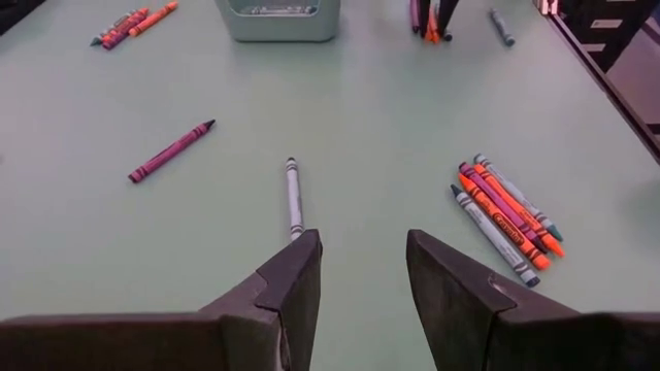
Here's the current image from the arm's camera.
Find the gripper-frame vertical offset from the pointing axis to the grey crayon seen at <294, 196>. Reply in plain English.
The up/down offset of the grey crayon seen at <294, 196> from the tool axis, in gripper coordinates, is 4.4 centimetres down.

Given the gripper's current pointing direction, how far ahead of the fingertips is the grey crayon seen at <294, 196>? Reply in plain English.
The remaining forward travel before the fingers are even with the grey crayon seen at <294, 196> is 16.1 centimetres.

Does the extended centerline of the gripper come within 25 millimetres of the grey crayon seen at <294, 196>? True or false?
False.

